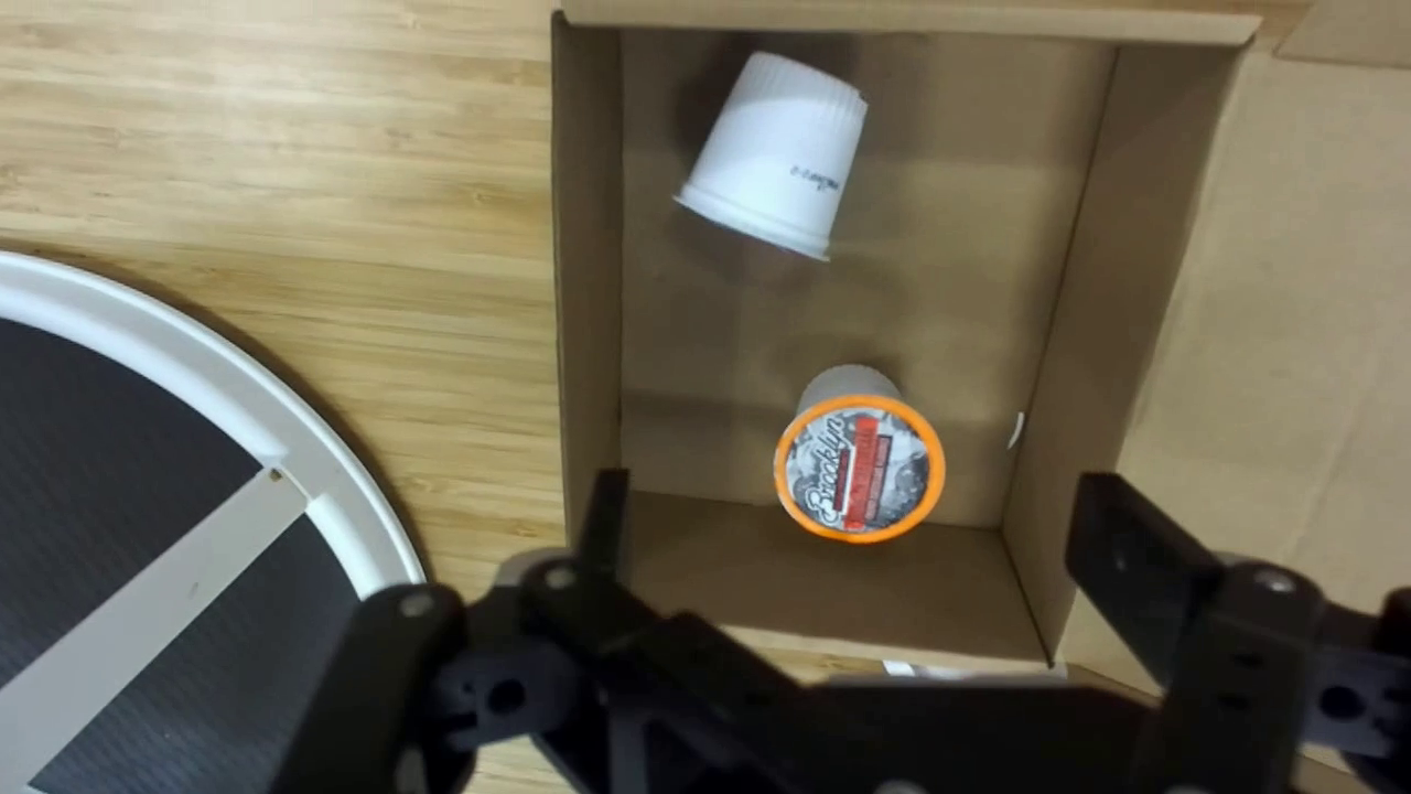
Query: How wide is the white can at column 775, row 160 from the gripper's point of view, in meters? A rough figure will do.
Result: 0.04 meters
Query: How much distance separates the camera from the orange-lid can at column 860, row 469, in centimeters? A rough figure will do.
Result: 24 centimeters
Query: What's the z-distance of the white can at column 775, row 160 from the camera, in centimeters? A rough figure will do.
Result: 21 centimeters
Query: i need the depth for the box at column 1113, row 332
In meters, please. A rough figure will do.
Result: 0.21 meters
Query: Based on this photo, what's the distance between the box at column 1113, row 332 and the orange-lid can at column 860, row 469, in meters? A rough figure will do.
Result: 0.08 meters
